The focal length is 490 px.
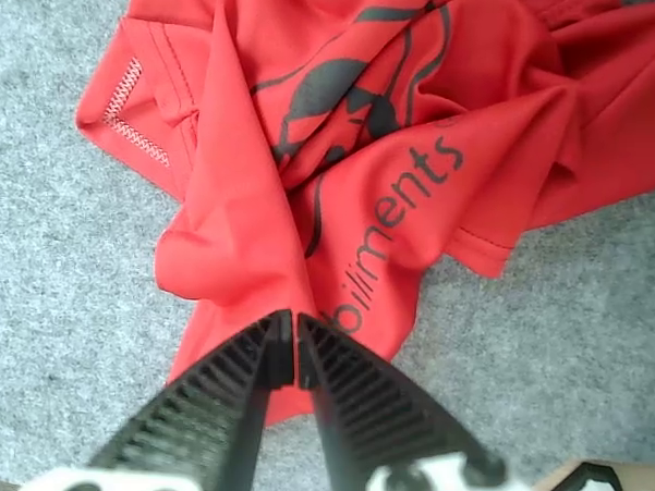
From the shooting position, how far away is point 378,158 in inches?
7.25

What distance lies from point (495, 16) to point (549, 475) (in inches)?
7.97

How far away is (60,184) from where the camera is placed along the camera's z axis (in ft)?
0.797

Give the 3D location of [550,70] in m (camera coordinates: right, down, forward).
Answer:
(0.081, -0.064, 0.181)

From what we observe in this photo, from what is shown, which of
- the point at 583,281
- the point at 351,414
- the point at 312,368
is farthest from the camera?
the point at 583,281

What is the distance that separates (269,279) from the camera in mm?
183

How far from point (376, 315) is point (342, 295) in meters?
0.017

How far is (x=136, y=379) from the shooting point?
0.263 metres

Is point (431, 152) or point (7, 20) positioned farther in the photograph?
point (7, 20)

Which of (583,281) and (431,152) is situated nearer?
(431,152)

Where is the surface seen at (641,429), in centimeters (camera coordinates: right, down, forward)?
(14.1, 8.3, 22.4)

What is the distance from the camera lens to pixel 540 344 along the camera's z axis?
22.3 centimetres

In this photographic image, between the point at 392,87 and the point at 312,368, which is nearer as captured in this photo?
the point at 312,368

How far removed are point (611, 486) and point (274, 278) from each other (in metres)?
0.189

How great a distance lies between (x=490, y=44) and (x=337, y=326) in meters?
0.123

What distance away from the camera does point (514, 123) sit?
0.160 meters

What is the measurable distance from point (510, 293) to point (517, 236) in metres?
0.046

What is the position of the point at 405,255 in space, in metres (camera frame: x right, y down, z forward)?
(0.031, 0.004, 0.195)

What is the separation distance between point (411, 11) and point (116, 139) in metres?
0.144

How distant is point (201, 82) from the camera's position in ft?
0.691

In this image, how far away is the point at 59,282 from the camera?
25.6 cm

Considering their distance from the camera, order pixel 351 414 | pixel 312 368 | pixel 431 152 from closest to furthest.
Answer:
pixel 351 414
pixel 312 368
pixel 431 152

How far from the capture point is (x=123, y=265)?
24.9 centimetres
